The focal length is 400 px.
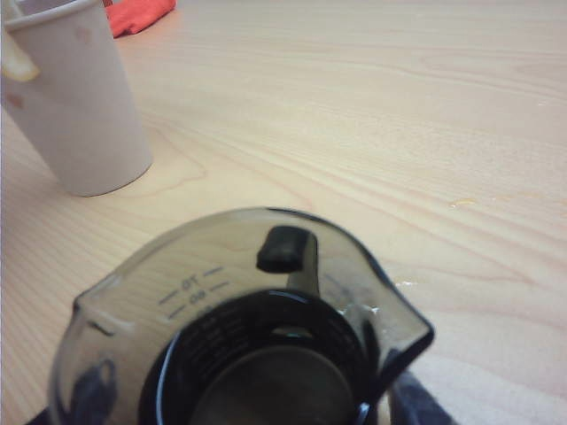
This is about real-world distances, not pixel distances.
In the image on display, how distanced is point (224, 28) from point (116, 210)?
335 millimetres

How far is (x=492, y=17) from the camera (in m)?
0.348

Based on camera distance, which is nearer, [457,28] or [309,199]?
[309,199]

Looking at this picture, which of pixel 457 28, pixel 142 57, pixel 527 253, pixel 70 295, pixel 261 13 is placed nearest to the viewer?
pixel 527 253

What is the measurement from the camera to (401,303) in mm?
139

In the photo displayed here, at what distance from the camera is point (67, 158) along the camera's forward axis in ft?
0.690

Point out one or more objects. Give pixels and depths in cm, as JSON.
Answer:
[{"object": "measuring cup", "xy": [240, 328], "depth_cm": 14.1}]

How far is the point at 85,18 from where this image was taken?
179 millimetres

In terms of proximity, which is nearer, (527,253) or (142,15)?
(527,253)

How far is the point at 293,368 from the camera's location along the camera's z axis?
0.421 ft

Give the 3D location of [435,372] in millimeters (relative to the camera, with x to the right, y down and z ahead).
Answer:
(43, 47, 118)

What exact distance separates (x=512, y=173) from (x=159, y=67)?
333mm

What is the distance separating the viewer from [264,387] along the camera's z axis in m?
0.124

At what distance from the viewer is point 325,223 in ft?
0.576

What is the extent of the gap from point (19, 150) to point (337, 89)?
0.233m

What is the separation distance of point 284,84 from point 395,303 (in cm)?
21.6

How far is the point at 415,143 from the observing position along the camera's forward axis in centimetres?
21.4

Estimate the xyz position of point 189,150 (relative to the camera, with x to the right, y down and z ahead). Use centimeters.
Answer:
(-6.2, -3.8, 25.1)
